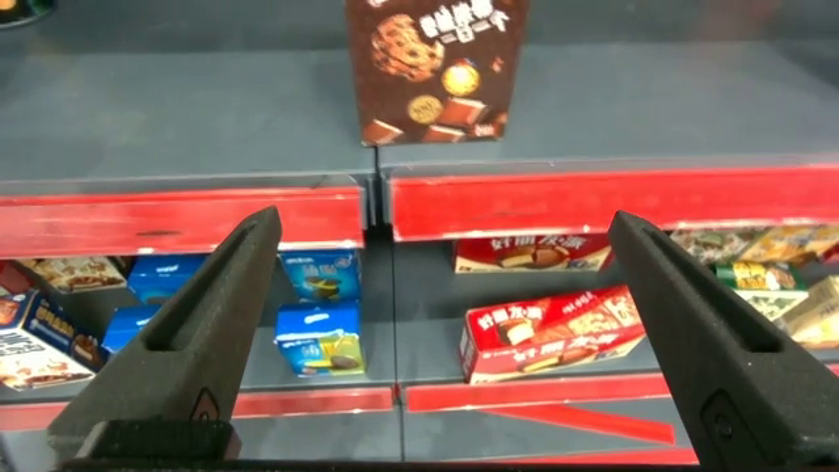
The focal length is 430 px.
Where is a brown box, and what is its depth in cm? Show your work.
Pixel: (435, 47)
Edge pixels: (354, 72), (514, 72)
Span in pixels = 514 - 354 = 160 px
Real span ≈ 9.5 cm
Distance from the camera = focal length × real span / span in pixels = 430 × 9.5 / 160 = 25.5 cm
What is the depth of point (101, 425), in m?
0.061
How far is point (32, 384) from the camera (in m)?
0.559
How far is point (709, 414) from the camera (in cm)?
8.2
